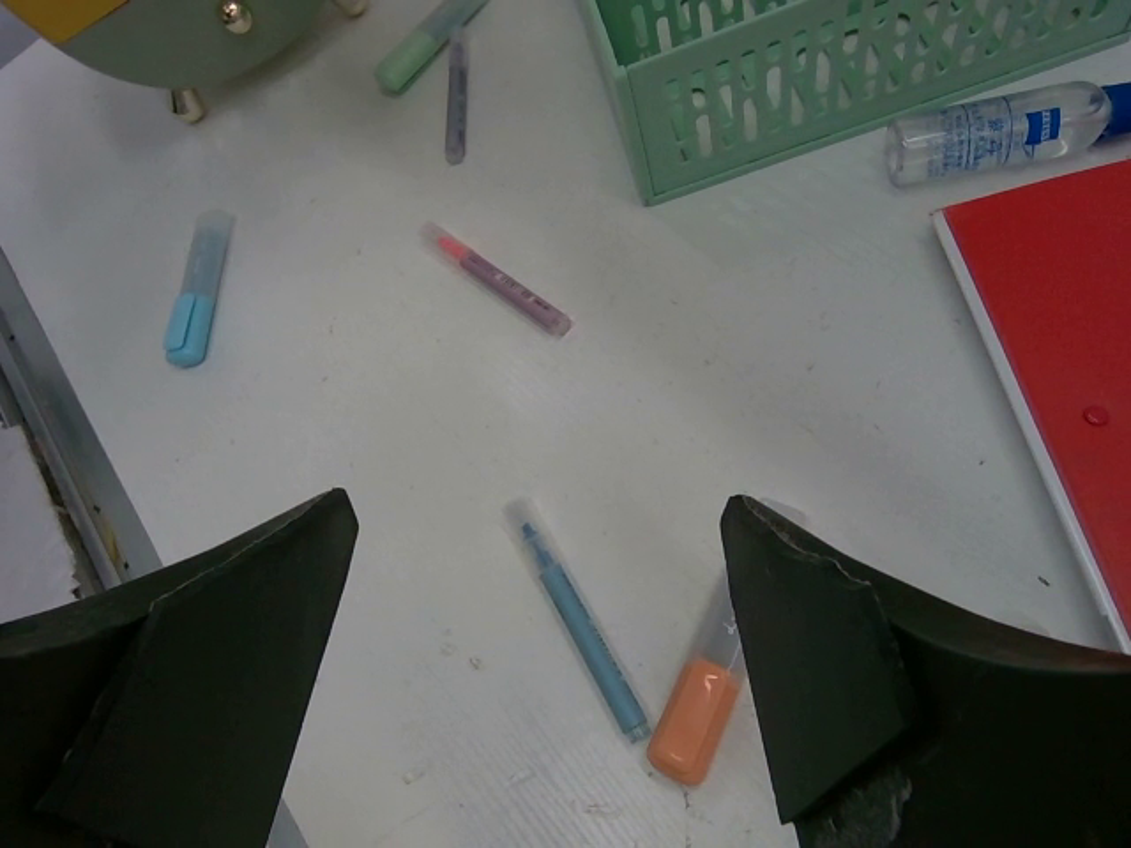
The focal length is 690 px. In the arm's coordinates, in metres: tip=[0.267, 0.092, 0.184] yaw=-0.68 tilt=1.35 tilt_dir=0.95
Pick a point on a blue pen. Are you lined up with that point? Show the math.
Blue pen: pixel (603, 666)
Spot straight below the gripper: (647, 639)
Error right in the image ≈ -0.019 m
Error up in the image ≈ -0.012 m
Image right, in the arm's axes = (cos(yaw), sin(yaw)) = (cos(-0.68), sin(-0.68)) = (0.778, -0.629)
Image up, in the arm's axes = (-sin(yaw), cos(yaw)) = (0.629, 0.778)
Move = error right * image right + error up * image up = -0.019 * (0.778, -0.629) + (-0.012) * (0.629, 0.778) = (-0.022, 0.003) m
New position = tip + move = (0.267, 0.092) + (-0.022, 0.003) = (0.245, 0.095) m
Distance to move = sqrt((-0.022)^2 + 0.003^2) = 0.022 m
Lined up (within 0.02 m)? 0.022 >= 0.02, so no
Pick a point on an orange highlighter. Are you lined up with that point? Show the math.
Orange highlighter: pixel (700, 705)
Spot straight below the gripper: (647, 639)
Error right in the image ≈ 0.021 m
Error up in the image ≈ -0.028 m
Image right, in the arm's axes = (cos(yaw), sin(yaw)) = (cos(-0.68), sin(-0.68)) = (0.778, -0.629)
Image up, in the arm's axes = (-sin(yaw), cos(yaw)) = (0.629, 0.778)
Move = error right * image right + error up * image up = 0.021 * (0.778, -0.629) + (-0.028) * (0.629, 0.778) = (-0.001, -0.035) m
New position = tip + move = (0.267, 0.092) + (-0.001, -0.035) = (0.266, 0.057) m
Distance to move = sqrt((-0.001)^2 + (-0.035)^2) = 0.035 m
Lined up (within 0.02 m)? 0.035 >= 0.02, so no
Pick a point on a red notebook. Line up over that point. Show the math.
Red notebook: pixel (1038, 255)
Spot straight below the gripper: (647, 639)
Error right in the image ≈ 0.181 m
Error up in the image ≈ 0.152 m
Image right, in the arm's axes = (cos(yaw), sin(yaw)) = (cos(-0.68), sin(-0.68)) = (0.778, -0.629)
Image up, in the arm's axes = (-sin(yaw), cos(yaw)) = (0.629, 0.778)
Move = error right * image right + error up * image up = 0.181 * (0.778, -0.629) + 0.152 * (0.629, 0.778) = (0.236, 0.004) m
New position = tip + move = (0.267, 0.092) + (0.236, 0.004) = (0.503, 0.096) m
Distance to move = sqrt(0.236^2 + 0.004^2) = 0.236 m
Lined up already (within 0.02 m)? 0.236 >= 0.02, so no
